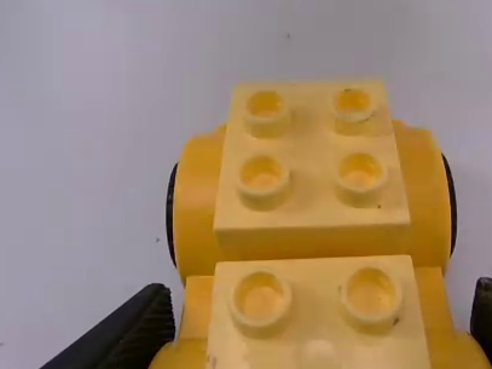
distance from fingertips to the yellow-orange block located at (311, 183)?
A: 0.7 cm
B: 3.0 cm
C: 0.4 cm
D: 1.5 cm
Answer: B
